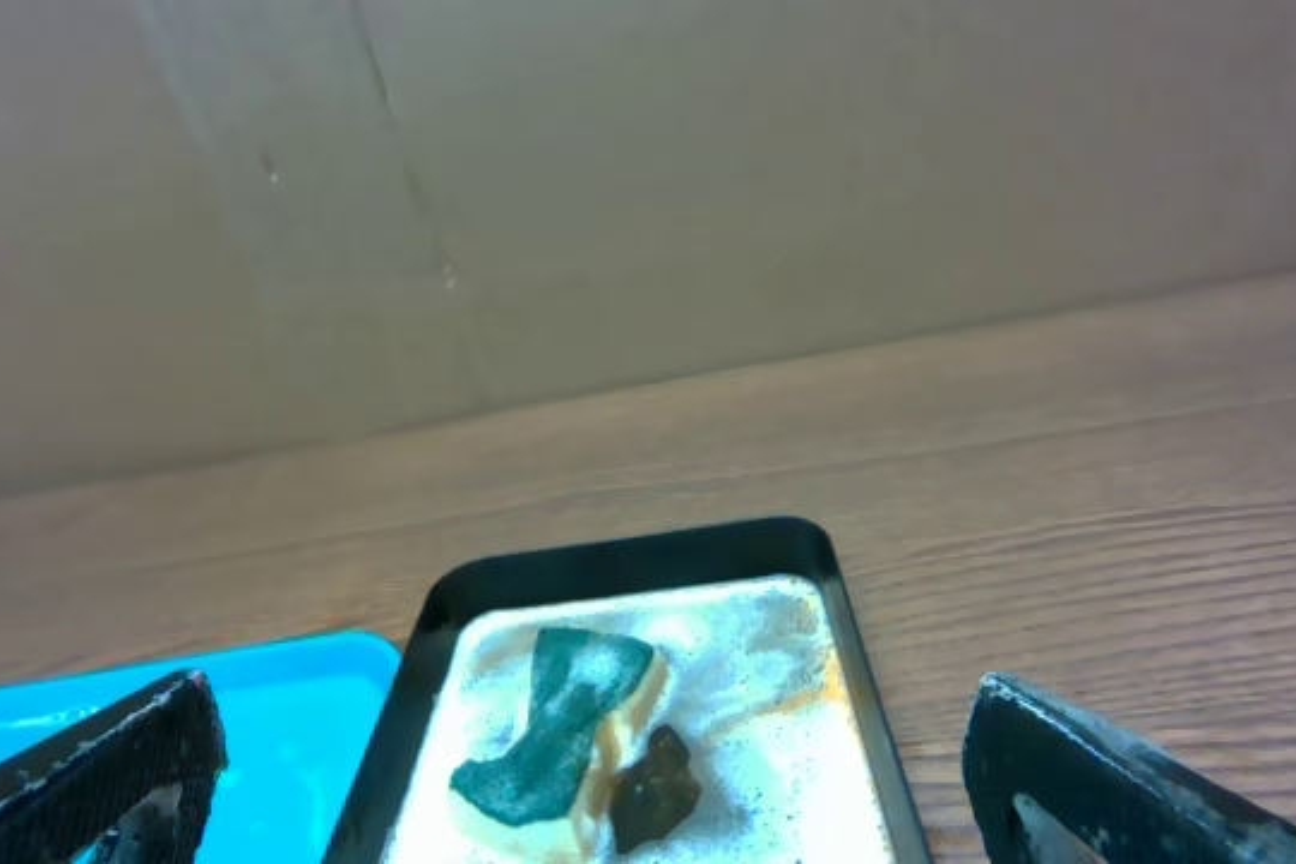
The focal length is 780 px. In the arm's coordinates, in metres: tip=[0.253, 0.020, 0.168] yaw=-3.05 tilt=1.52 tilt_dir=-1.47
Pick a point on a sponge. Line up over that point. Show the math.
Sponge: pixel (529, 795)
Going straight down, the gripper lands: below the picture
Gap right in the picture ≈ -0.055 m
Gap up in the picture ≈ 0.110 m
Picture right, in the arm's axes = (cos(yaw), sin(yaw)) = (cos(-3.05), sin(-3.05)) = (-0.996, -0.091)
Picture up, in the arm's axes = (-sin(yaw), cos(yaw)) = (0.091, -0.996)
Move = gap right × picture right + gap up × picture up = -0.055 × (-0.996, -0.091) + 0.110 × (0.091, -0.996) = (0.065, -0.105) m
Target = tip + move = (0.253, 0.020) + (0.065, -0.105) = (0.318, -0.085) m
Length of the move = √(0.065² + (-0.105)²) = 0.123 m
Lined up already (within 0.02 m)? 0.123 ≥ 0.02, so no
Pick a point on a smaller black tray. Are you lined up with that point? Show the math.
Smaller black tray: pixel (764, 548)
Going straight down, the gripper lands: below the picture
Gap right in the picture ≈ 0.048 m
Gap up in the picture ≈ 0.231 m
Picture right, in the arm's axes = (cos(yaw), sin(yaw)) = (cos(-3.05), sin(-3.05)) = (-0.996, -0.091)
Picture up, in the arm's axes = (-sin(yaw), cos(yaw)) = (0.091, -0.996)
Move = gap right × picture right + gap up × picture up = 0.048 × (-0.996, -0.091) + 0.231 × (0.091, -0.996) = (-0.027, -0.234) m
Target = tip + move = (0.253, 0.020) + (-0.027, -0.234) = (0.226, -0.214) m
Length of the move = √((-0.027)² + (-0.234)²) = 0.236 m
Lined up (within 0.02 m)? 0.236 ≥ 0.02, so no
